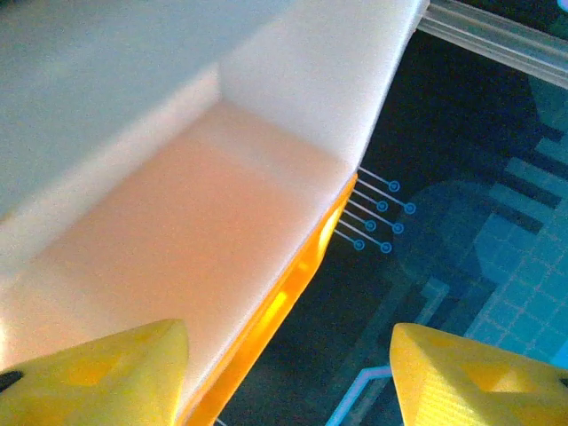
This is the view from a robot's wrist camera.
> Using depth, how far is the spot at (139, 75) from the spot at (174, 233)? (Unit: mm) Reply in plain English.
The segment joining the spot at (139, 75) and the spot at (174, 233) has a length of 58 mm.
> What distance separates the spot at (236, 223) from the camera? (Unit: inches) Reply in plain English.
The spot at (236, 223) is at a depth of 5.4 in.
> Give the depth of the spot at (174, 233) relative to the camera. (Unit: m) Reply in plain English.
The z-distance from the camera to the spot at (174, 233) is 0.133 m.
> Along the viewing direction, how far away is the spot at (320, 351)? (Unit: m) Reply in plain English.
The spot at (320, 351) sits 0.593 m from the camera.
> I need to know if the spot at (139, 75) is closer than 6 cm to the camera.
Nope
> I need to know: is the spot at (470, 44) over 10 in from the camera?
Yep
